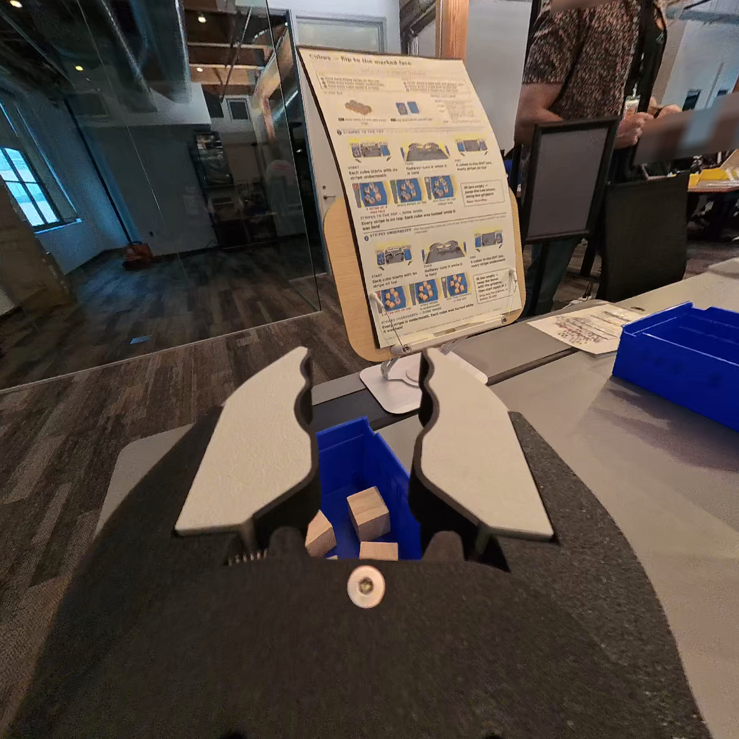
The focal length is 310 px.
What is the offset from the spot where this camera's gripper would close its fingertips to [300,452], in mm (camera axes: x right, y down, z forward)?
(-16, 29, -67)

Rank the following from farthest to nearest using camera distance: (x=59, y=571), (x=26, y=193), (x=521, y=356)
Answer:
(x=26, y=193) → (x=59, y=571) → (x=521, y=356)

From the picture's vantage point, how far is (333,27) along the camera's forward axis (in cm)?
306.6

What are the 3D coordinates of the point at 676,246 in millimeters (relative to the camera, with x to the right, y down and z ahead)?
(1262, -503, 1273)

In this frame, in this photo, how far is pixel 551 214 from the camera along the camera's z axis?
95.5cm

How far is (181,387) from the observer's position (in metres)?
2.045

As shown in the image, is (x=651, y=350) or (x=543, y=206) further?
(x=543, y=206)

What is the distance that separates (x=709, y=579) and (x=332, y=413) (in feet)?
1.624

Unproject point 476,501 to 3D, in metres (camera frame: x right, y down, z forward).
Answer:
(0.023, 0.029, 0.067)

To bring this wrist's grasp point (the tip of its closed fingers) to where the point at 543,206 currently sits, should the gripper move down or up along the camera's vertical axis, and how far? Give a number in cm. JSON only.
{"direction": "up", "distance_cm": 48.6}

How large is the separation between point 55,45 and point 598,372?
22.133 ft

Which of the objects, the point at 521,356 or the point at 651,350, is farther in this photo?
the point at 521,356

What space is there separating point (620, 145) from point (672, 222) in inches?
15.82

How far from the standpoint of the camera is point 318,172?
3.540 m

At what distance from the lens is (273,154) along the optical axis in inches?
172.30

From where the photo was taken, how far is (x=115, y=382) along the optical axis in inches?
85.21

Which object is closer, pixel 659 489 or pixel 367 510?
pixel 367 510

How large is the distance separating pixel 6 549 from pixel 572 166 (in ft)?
7.704

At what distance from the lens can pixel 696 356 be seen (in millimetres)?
469

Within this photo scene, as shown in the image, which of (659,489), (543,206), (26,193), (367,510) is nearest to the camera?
(367,510)

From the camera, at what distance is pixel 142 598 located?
0.166ft

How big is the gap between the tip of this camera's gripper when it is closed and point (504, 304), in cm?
46.9

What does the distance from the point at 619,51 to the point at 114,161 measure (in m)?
6.374

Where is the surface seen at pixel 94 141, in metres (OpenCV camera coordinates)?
(-4.070, -3.381, 4.589)

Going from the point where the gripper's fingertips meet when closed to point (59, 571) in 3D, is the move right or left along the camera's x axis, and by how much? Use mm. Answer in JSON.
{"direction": "left", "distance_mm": 1083}

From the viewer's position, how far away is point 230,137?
16.056ft

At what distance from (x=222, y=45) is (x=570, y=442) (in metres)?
5.633
